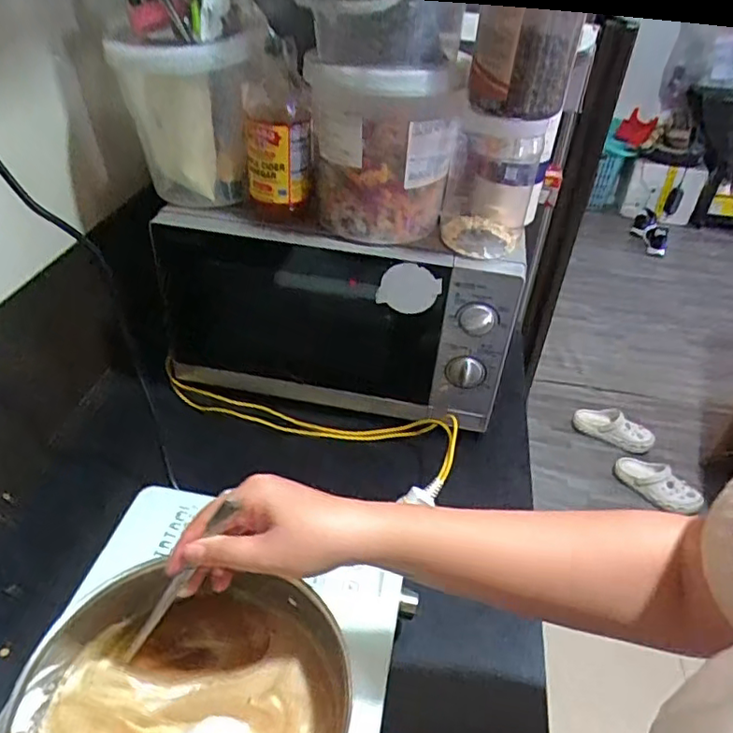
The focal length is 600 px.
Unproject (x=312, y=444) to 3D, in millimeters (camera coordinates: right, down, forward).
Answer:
(-71, 103, 791)

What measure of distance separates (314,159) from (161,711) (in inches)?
21.10

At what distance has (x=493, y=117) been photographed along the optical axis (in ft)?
1.833

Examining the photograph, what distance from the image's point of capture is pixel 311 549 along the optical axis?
386mm

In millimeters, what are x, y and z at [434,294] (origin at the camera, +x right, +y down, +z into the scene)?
(75, -81, 667)

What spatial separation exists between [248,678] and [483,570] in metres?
0.196

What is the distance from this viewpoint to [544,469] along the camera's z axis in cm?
184.1

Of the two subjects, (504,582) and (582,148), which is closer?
(504,582)

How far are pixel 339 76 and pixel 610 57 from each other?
0.347 m

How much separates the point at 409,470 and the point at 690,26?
215.9cm

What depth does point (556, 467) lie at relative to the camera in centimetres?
184.9

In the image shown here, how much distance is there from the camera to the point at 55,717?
40.1 centimetres

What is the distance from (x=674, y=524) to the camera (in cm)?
39.4

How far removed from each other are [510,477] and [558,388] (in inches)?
56.89

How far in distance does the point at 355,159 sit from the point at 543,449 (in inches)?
58.41

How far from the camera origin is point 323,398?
81.0 centimetres

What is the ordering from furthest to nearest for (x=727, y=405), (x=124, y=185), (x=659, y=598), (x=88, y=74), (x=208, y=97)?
1. (x=727, y=405)
2. (x=124, y=185)
3. (x=88, y=74)
4. (x=208, y=97)
5. (x=659, y=598)

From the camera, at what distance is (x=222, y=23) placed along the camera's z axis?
622 mm

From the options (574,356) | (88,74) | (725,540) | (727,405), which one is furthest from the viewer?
(574,356)

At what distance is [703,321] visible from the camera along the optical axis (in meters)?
2.363

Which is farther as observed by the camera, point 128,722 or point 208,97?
point 208,97

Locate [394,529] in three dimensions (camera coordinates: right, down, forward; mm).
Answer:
(18, 107, 394)

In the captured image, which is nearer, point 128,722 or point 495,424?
point 128,722
